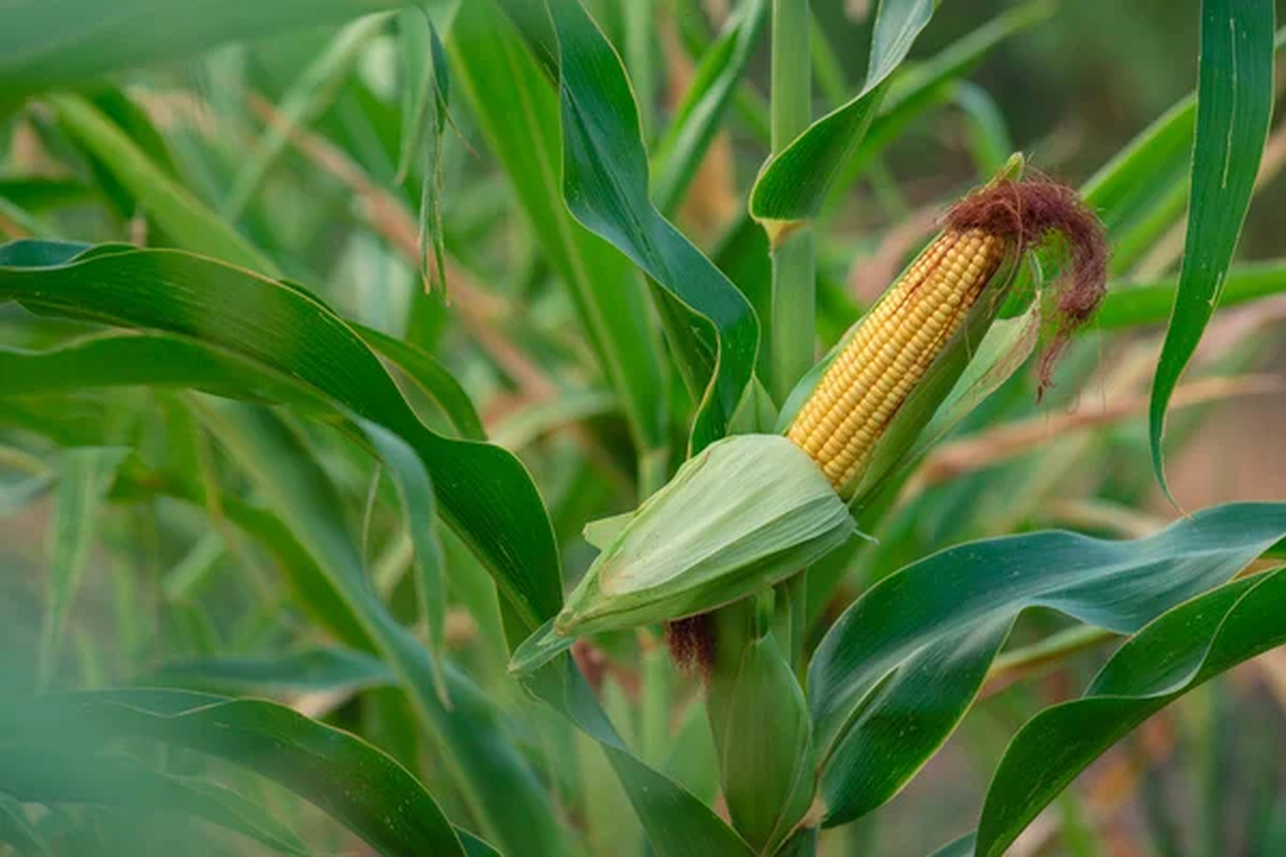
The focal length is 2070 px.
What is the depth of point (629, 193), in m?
1.02
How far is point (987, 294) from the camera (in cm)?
97.8
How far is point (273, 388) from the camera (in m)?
1.00
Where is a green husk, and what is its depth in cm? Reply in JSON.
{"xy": [704, 543], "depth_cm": 95.2}
